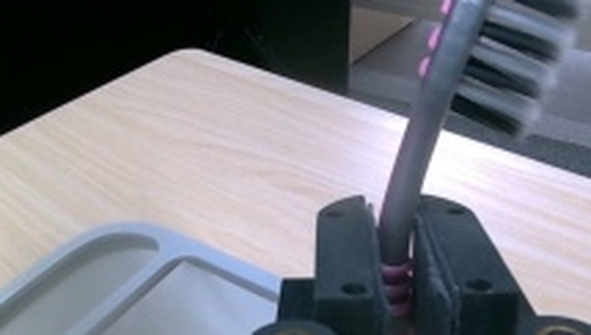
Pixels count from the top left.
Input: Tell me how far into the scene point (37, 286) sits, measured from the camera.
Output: 200 mm.
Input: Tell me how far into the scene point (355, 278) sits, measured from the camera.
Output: 80 mm.
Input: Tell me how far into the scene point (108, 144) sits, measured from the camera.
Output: 489 mm.
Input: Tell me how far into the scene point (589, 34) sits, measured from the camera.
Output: 1369 mm.
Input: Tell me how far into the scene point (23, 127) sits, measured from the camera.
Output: 530 mm.
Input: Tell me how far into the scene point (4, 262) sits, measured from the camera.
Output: 388 mm.
